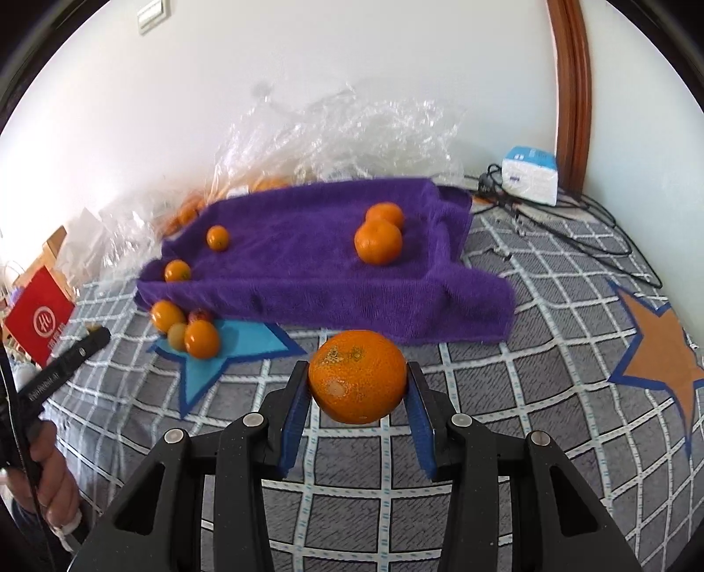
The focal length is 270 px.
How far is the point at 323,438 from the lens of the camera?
0.143 metres

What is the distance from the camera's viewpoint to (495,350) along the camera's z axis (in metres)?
0.165

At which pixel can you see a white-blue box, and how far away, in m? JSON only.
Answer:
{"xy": [530, 175], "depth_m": 0.299}

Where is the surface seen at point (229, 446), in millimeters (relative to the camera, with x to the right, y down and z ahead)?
(-35, 41, 61)

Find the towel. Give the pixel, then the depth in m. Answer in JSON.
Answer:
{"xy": [308, 264], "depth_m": 0.262}

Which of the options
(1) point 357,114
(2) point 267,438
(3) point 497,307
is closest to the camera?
(2) point 267,438

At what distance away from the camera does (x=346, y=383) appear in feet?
0.313

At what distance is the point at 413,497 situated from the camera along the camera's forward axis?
11.2cm

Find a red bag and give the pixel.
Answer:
[38, 321]

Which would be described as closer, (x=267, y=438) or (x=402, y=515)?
(x=267, y=438)

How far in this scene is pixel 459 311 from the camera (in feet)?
0.564

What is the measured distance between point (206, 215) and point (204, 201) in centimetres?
12.2

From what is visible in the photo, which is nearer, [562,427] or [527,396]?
[562,427]

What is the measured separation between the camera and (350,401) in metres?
0.094

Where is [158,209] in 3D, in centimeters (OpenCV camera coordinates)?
(-35.7, -16.0, 37.0)

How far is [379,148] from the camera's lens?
376 millimetres

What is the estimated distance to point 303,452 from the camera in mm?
137

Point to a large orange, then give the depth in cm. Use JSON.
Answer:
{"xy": [357, 382], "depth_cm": 9.5}

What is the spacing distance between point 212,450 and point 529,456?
3.64 inches

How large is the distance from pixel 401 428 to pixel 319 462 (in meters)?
0.051

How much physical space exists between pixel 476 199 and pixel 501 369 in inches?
10.88
